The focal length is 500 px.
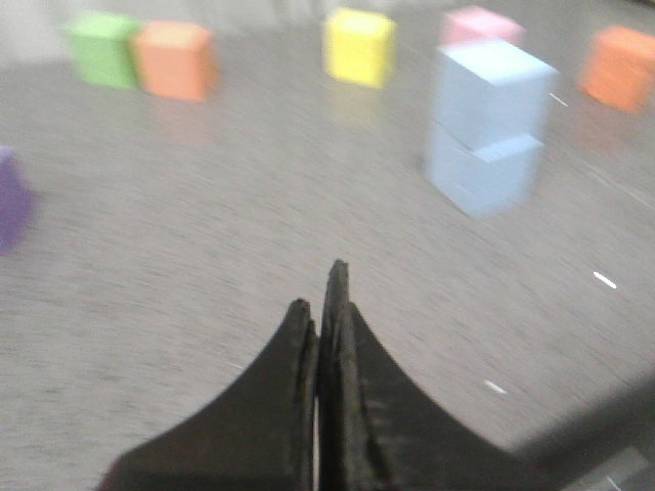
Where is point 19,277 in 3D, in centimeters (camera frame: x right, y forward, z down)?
(-22.3, 36.6, 4.0)

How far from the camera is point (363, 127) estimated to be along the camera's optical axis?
1.775ft

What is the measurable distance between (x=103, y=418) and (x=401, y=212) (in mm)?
267

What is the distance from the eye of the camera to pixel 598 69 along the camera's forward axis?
583 millimetres

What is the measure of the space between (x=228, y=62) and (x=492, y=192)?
40.2cm

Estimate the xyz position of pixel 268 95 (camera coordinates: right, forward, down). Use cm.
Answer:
(-7.0, 59.2, -15.0)

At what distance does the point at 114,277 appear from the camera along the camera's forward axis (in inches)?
14.47

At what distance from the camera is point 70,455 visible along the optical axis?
0.882 feet

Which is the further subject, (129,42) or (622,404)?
(129,42)

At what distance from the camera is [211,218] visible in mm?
420

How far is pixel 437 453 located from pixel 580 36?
0.83 metres

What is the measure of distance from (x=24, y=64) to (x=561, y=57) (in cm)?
70.6

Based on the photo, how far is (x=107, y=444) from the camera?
0.899 feet

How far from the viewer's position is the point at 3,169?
0.38 meters

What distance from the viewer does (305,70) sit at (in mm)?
647

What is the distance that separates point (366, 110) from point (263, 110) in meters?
0.12

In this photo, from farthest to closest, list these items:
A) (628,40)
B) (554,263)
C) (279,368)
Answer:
(628,40)
(554,263)
(279,368)

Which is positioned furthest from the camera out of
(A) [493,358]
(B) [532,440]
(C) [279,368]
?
(A) [493,358]

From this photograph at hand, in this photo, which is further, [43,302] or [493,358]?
[43,302]

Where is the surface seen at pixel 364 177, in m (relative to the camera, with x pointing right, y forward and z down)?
(0.034, 0.470, -0.043)

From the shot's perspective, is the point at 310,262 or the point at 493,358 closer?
the point at 493,358

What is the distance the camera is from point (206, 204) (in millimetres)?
436

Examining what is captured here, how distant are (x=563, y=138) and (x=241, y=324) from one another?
0.39 meters
